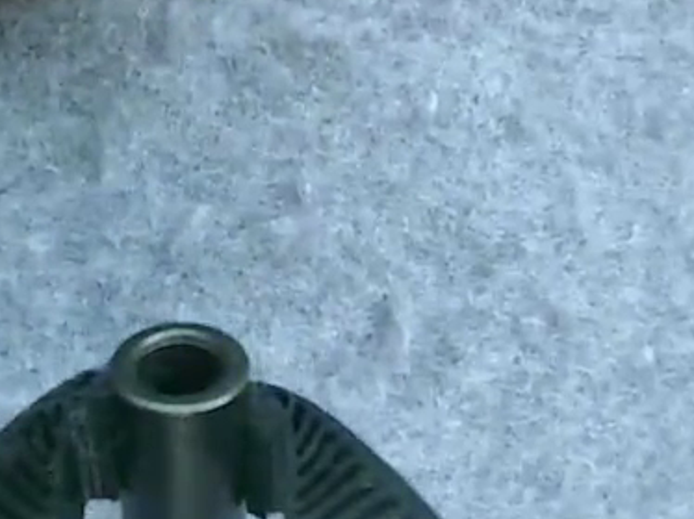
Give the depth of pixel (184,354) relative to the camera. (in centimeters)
11.3

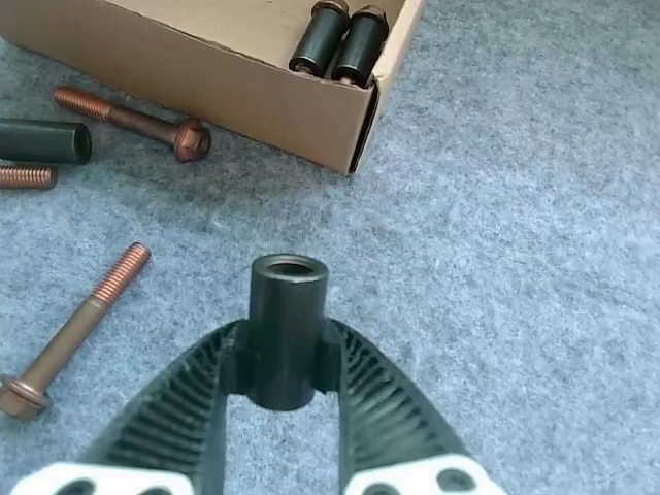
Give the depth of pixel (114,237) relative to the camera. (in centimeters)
20.8

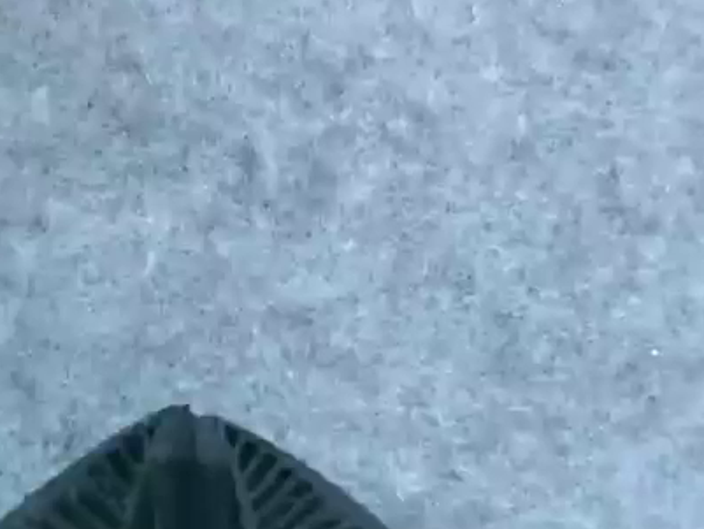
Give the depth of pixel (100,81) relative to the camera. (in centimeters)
15.7

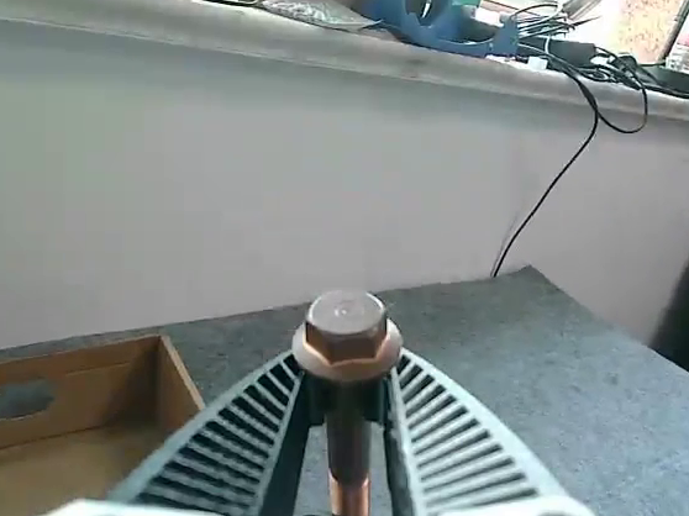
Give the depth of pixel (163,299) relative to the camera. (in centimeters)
48.4

